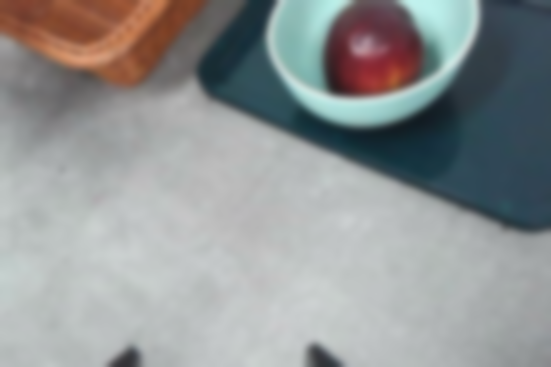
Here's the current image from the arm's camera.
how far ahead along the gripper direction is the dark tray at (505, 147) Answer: 219 mm.
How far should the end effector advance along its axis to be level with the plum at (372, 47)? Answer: 229 mm.
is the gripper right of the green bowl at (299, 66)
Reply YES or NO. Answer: NO.
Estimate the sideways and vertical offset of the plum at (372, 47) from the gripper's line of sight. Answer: 87 mm right, 56 mm up.
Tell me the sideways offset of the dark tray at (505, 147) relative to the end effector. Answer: 168 mm right.
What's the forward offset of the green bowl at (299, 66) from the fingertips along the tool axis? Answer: 273 mm.
